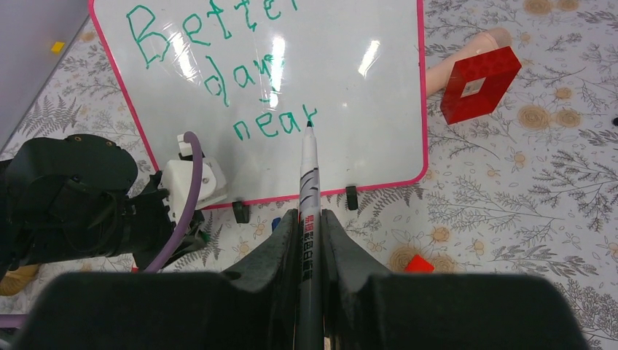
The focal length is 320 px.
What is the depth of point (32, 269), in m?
0.456
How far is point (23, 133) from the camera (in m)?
0.585
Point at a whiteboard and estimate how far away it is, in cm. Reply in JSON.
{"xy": [364, 109], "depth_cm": 36.0}
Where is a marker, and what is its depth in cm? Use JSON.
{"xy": [309, 175], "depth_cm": 15.4}
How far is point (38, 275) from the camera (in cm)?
47.1
